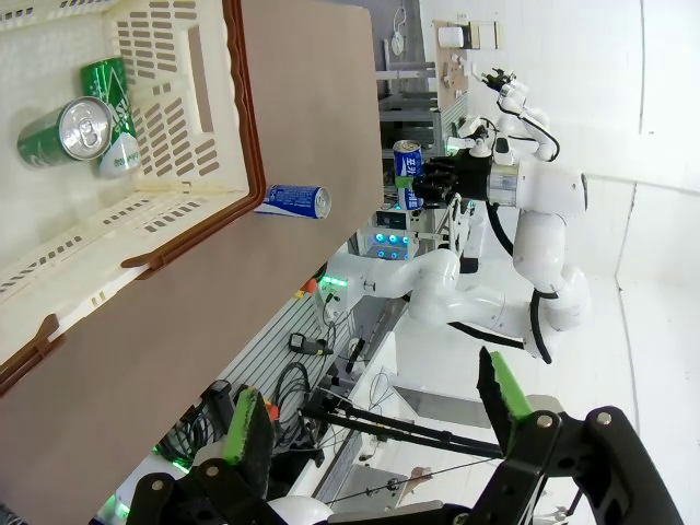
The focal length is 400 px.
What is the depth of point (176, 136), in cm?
37.0
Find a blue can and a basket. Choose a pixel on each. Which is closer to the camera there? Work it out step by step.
Blue can: at (292, 201), depth ≈ 62.1 cm
Basket: at (83, 234), depth ≈ 33.6 cm
Compare the depths: 33.6 < 62.1
Closer to the camera: basket
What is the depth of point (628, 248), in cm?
403.5
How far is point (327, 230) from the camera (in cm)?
92.1
